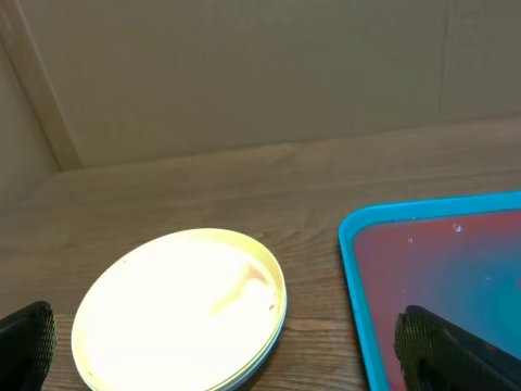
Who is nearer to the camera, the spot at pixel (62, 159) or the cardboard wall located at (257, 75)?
cardboard wall located at (257, 75)
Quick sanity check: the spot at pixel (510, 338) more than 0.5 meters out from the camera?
No.
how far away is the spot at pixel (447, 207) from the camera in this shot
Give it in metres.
0.379
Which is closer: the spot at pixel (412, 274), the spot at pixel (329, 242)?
spot at pixel (412, 274)
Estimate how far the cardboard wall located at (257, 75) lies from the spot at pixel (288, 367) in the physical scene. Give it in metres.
0.451
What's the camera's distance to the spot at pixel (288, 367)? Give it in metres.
0.263
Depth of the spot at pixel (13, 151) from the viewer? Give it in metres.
0.631
